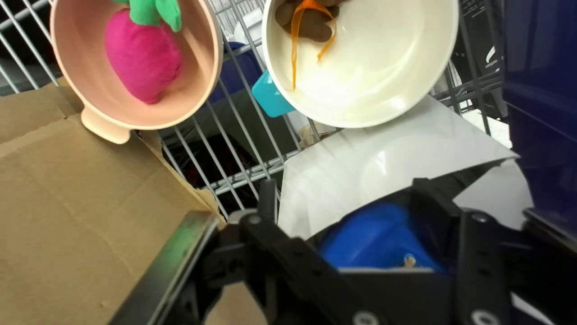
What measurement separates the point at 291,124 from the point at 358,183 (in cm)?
11.4

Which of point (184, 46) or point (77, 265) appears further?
point (184, 46)

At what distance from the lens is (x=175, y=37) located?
0.814ft

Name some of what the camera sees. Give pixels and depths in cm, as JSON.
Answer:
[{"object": "peach bowl", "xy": [198, 103], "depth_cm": 24.1}, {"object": "plushie", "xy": [142, 59], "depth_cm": 22.9}]

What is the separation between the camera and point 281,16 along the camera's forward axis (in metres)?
0.241

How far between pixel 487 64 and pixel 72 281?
0.346 m

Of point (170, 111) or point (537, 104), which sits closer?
point (537, 104)

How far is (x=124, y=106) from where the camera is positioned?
0.268m

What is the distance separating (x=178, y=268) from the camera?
9.4 cm

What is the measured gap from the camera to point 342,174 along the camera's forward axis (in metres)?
0.229

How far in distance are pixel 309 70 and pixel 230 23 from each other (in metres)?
0.079

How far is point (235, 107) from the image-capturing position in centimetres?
30.4

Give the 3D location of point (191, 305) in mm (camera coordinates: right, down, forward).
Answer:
(-26, 39, 89)

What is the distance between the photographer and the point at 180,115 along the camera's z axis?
0.820 ft

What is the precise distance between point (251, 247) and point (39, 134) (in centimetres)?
20.3

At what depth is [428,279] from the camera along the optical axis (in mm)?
93

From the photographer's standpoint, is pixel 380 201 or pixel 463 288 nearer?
pixel 463 288

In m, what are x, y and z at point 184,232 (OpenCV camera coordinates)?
(-0.035, 0.024, 0.111)
